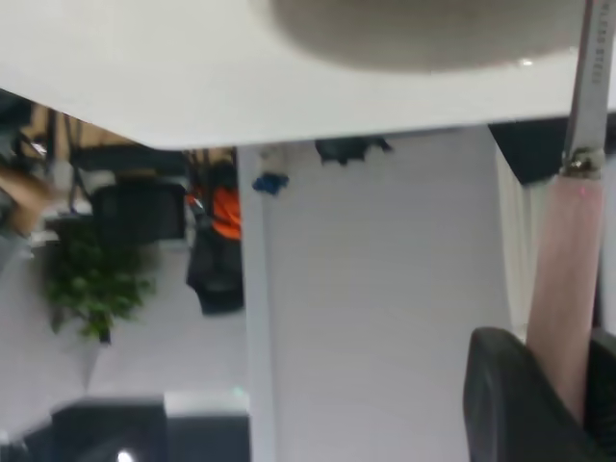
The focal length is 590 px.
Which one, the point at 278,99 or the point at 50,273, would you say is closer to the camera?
the point at 278,99

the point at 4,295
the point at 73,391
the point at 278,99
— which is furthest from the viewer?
the point at 73,391

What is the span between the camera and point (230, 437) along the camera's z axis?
16.530 ft

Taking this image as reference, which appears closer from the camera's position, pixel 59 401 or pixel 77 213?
pixel 77 213

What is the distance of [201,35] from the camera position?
35.8 cm

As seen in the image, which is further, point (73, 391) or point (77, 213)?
point (73, 391)

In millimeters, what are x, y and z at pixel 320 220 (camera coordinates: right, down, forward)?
(17, -43, 1494)

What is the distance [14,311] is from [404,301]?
13.947 ft

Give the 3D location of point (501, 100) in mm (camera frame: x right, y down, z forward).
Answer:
(175, -128, 553)

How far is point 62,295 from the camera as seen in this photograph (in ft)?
17.516

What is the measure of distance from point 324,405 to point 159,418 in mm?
4158

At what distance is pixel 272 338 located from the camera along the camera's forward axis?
1.553 meters

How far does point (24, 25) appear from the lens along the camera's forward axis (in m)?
0.329

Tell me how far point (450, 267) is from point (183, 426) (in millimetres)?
4344

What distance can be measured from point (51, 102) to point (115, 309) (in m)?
5.159

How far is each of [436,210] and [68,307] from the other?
4.757 metres

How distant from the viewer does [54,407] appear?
5481mm

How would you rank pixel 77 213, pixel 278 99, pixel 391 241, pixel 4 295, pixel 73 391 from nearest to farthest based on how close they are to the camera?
pixel 278 99 → pixel 391 241 → pixel 77 213 → pixel 4 295 → pixel 73 391

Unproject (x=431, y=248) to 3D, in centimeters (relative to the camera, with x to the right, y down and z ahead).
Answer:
(28.2, 2.6, 142.0)

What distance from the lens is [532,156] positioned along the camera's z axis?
3.646ft

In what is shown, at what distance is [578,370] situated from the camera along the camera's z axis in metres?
0.117

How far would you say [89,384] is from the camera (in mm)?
5472

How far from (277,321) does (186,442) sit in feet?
13.371
